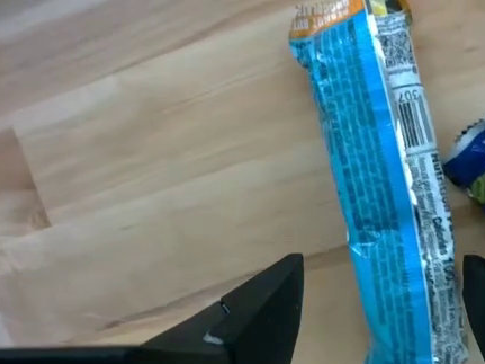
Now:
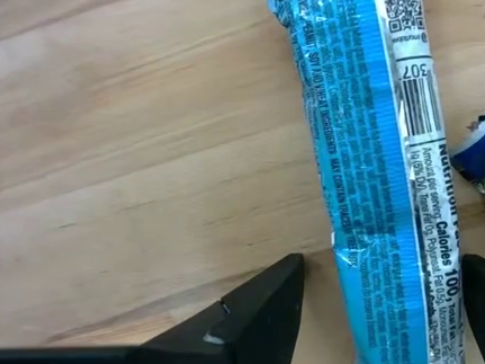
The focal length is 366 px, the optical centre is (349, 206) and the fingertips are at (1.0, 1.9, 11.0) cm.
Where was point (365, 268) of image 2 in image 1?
[374, 258]
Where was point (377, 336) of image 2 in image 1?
[386, 314]
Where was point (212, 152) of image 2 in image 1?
[245, 166]
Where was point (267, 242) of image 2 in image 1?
[289, 241]
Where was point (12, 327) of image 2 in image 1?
[78, 313]
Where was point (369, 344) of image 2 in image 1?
[380, 322]
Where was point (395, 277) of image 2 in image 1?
[400, 265]
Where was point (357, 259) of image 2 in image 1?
[367, 251]
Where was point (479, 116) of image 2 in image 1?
[462, 131]
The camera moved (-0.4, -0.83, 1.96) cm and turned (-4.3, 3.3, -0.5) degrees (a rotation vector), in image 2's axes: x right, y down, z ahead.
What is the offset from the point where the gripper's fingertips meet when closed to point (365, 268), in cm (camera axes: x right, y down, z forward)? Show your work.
In image 1: (374, 258)
Lens distortion: small
Corrected for the turn = (374, 258) rotated by (4.3, -3.3, 0.5) degrees = (352, 230)
Shift in y = 230 − 268 = -38 px
Pixels from centre = 230 − 206 = 24 px
Depth = (focal length × move down − pixels from centre × move ahead) ÷ shift = (366 × (-0.83) − 24 × 1.96) ÷ (-38) = (-303.78 − 47.04) ÷ (-38) = -350.82 ÷ (-38) = 9.2 cm
Right of the camera = (x − centre x) × depth ÷ focal length = (365 − 349) × 9.2 ÷ 366 = 0.4 cm
Down from the camera = (y − centre y) × depth ÷ focal length = (268 − 206) × 9.2 ÷ 366 = 1.6 cm
Offset = (right, down, depth) − fingertips = (0.4, 1.6, 9.2) − (1.0, 1.9, 11.0) = (-0.6, -0.3, -1.8) cm
Would the fingertips close on that exact spot? yes
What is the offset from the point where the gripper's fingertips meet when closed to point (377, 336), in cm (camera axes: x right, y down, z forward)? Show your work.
In image 1: (386, 314)
Lens distortion: small
Corrected for the turn = (386, 314) rotated by (4.3, -3.3, 0.5) degrees = (363, 285)
Shift in y = 285 − 336 = -51 px
Pixels from centre = 285 − 206 = 79 px
Depth = (focal length × move down − pixels from centre × move ahead) ÷ shift = (366 × (-0.83) − 79 × 1.96) ÷ (-51) = (-303.78 − 154.84) ÷ (-51) = -458.62 ÷ (-51) = 9.0 cm
Right of the camera = (x − centre x) × depth ÷ focal length = (377 − 349) × 9.0 ÷ 366 = 0.7 cm
Down from the camera = (y − centre y) × depth ÷ focal length = (336 − 206) × 9.0 ÷ 366 = 3.2 cm
Offset = (right, down, depth) − fingertips = (0.7, 3.2, 9.0) − (1.0, 1.9, 11.0) = (-0.3, 1.3, -2.0) cm
Would the fingertips close on that exact spot? yes
